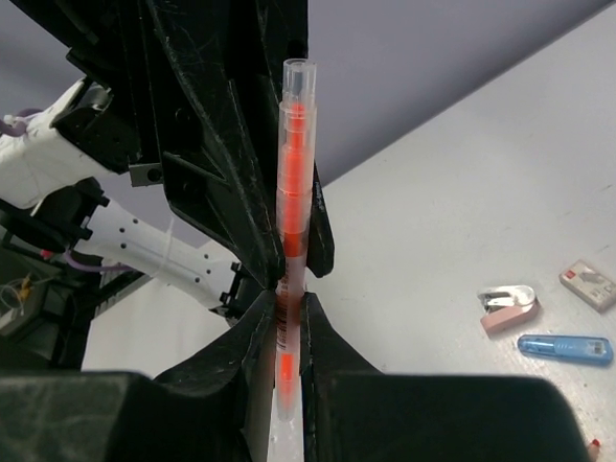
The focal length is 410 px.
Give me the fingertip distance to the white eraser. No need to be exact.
About 43 centimetres
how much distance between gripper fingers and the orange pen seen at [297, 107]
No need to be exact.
About 7 centimetres
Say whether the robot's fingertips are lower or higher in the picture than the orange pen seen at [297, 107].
Lower
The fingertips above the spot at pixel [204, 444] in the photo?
Yes
